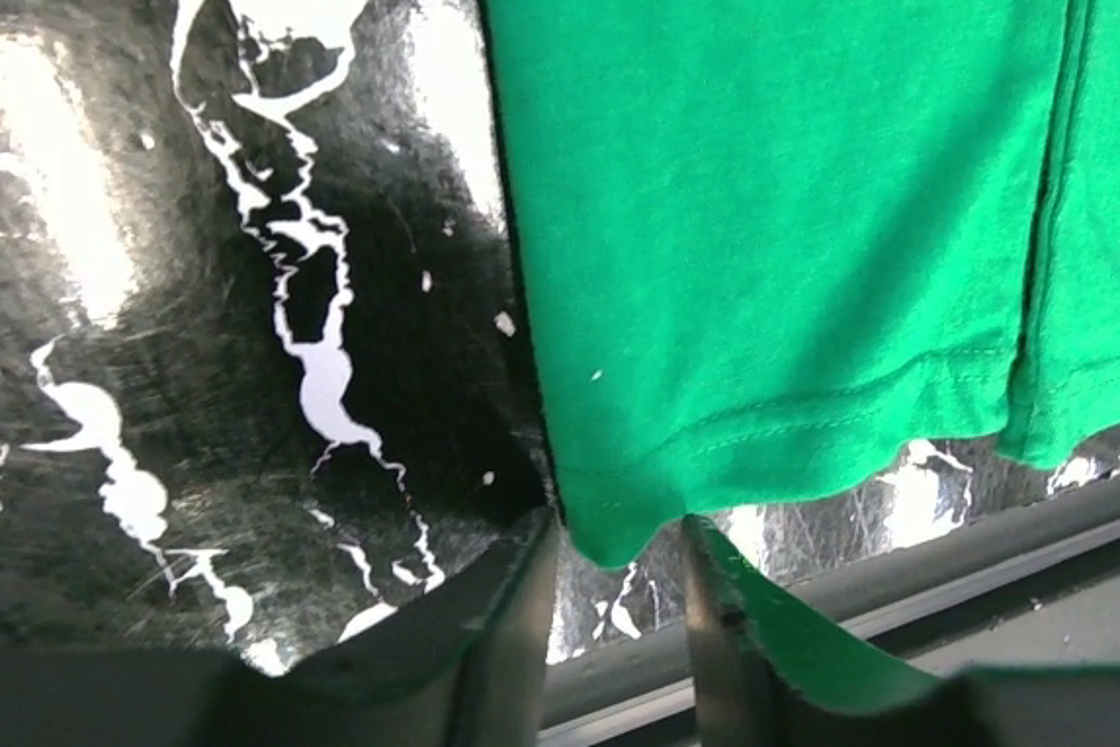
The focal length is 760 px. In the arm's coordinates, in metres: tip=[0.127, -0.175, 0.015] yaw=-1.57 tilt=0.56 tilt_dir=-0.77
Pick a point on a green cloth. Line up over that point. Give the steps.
Green cloth: at (776, 165)
Going straight down, the gripper lands at: (608, 519)
Offset right in the picture: about 0.033 m
Offset up in the picture: about 0.066 m
Picture right, in the arm's axes = (cos(yaw), sin(yaw)) = (cos(-1.57), sin(-1.57)) = (0.001, -1.000)
Picture up, in the arm's axes = (-sin(yaw), cos(yaw)) = (1.000, 0.001)
Move = offset right * picture right + offset up * picture up = 0.033 * (0.001, -1.000) + 0.066 * (1.000, 0.001) = (0.066, -0.033) m
New position = tip + move = (0.127, -0.175) + (0.066, -0.033) = (0.193, -0.208) m
Length of the move = sqrt(0.066^2 + (-0.033)^2) = 0.074 m
Lined up to begin with (within 0.02 m)? 0.074 >= 0.02, so no
